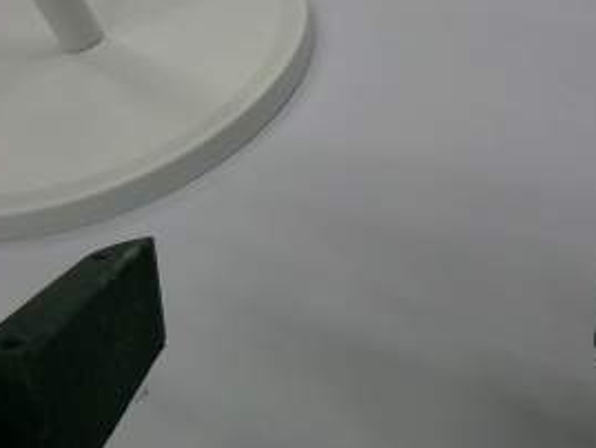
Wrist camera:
distance camera to the mat located at (444,182): 14.9 cm
distance camera to point (165,296): 14.0 cm
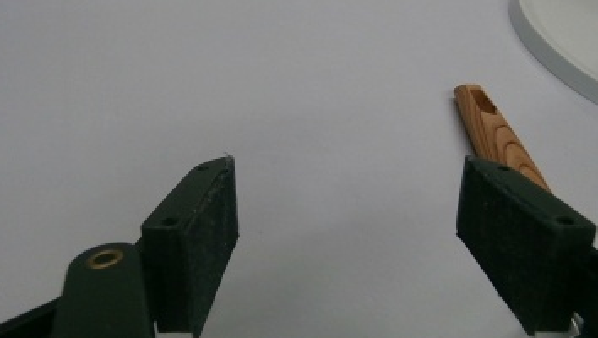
distance camera to point (527,196): 7.6 cm
distance camera to the handle located at (494,130): 17.0 cm
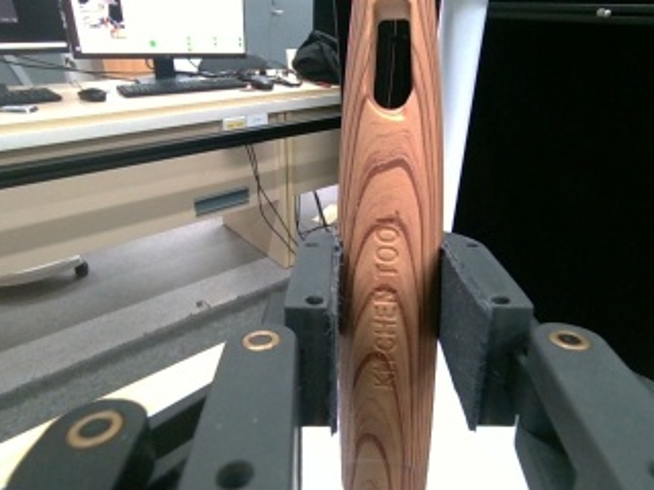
distance camera to the handle located at (389,192): 9.2 cm
distance camera to point (139,376): 136.2 cm
